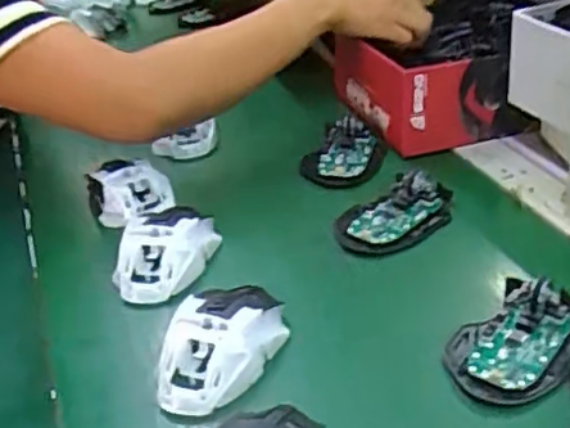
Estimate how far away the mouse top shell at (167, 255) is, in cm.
61.2
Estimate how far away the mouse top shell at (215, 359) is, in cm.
51.1
